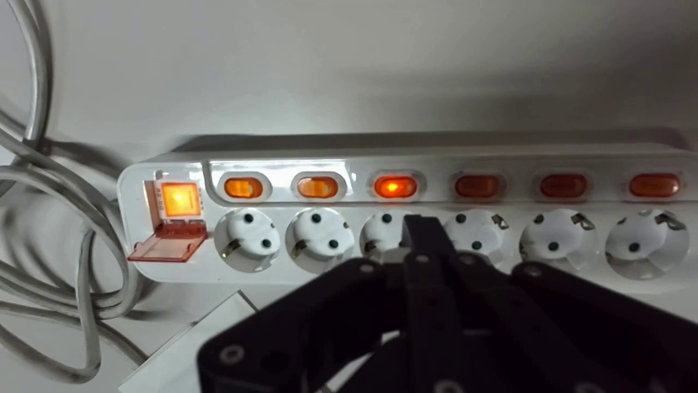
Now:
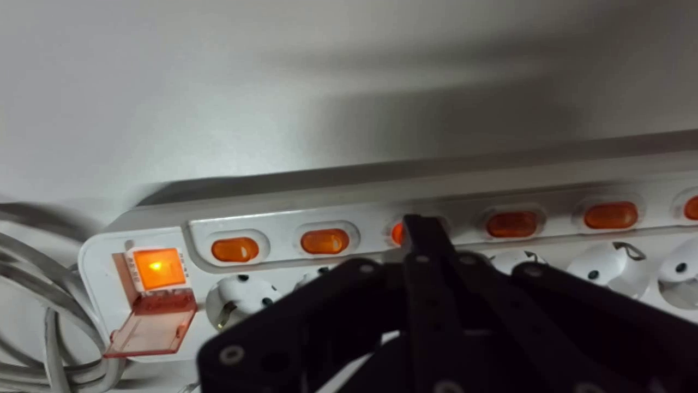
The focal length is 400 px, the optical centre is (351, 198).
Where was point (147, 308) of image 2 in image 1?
[166, 233]
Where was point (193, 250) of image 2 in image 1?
[209, 185]
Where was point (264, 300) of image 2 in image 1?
[264, 242]
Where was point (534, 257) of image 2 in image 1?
[499, 223]
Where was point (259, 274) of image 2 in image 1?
[261, 211]
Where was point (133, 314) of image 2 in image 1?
[154, 235]
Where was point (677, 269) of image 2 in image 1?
[630, 248]
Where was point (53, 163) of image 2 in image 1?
[107, 111]
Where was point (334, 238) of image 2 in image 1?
[326, 185]
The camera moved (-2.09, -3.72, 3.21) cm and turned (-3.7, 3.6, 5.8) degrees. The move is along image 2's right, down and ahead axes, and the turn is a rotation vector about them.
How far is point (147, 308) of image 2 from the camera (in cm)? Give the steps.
Same point in image 1: (166, 233)
Lens distortion: small
Corrected for the turn = (166, 233) rotated by (3.7, -3.6, -5.8) degrees = (139, 228)
Shift in y = 228 - 308 = -80 px
Pixels from centre = 228 - 198 = 30 px
Depth = (focal length * move down - pixels from centre * move ahead) / shift = (400 * (-3.72) - 30 * 3.21) / (-80) = (-1488 - 96.3) / (-80) = -1584.3 / (-80) = 19.8 cm
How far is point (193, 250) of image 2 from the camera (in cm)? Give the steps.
Same point in image 1: (209, 185)
Lens distortion: small
Corrected for the turn = (209, 185) rotated by (3.7, -3.6, -5.8) degrees = (178, 175)
Shift in y = 175 - 250 = -75 px
Pixels from centre = 175 - 198 = -23 px
Depth = (focal length * move down - pixels from centre * move ahead) / shift = (400 * (-3.72) - (-23) * 3.21) / (-75) = (-1488 - (-73.83)) / (-75) = -1414.17 / (-75) = 18.9 cm
